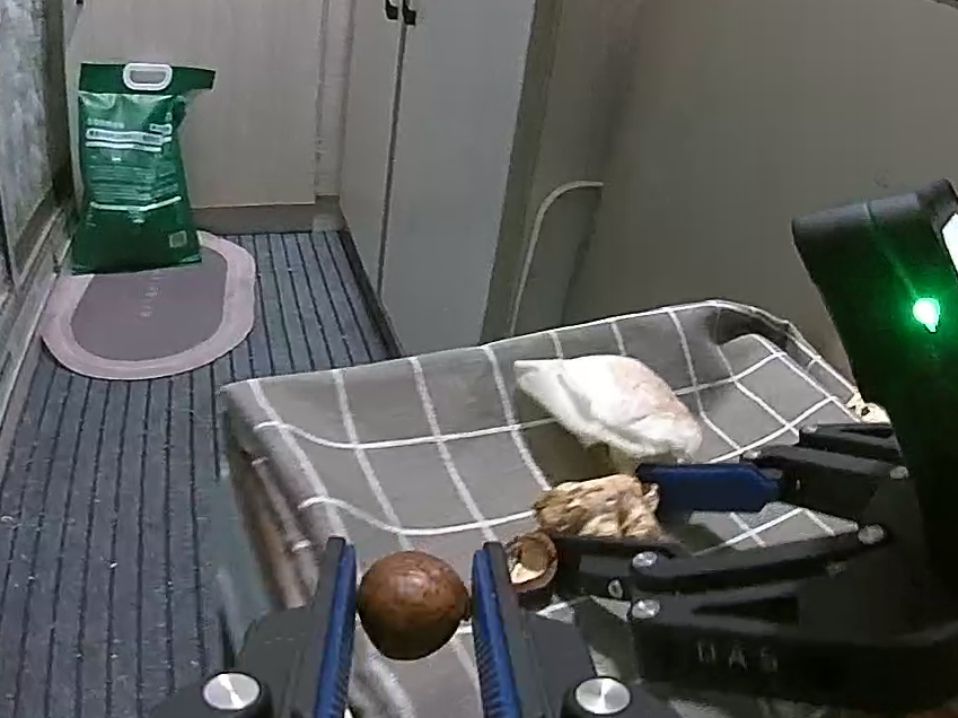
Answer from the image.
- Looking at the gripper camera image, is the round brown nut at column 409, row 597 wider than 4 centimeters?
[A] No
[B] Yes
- [A] No
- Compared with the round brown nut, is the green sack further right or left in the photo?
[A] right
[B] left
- [B] left
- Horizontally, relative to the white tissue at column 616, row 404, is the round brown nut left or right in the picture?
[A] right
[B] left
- [B] left
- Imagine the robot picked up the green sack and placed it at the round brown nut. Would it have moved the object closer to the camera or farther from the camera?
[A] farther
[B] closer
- [B] closer
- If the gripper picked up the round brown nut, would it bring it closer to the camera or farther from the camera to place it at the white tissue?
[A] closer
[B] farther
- [B] farther
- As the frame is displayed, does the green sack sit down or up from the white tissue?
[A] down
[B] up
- [B] up
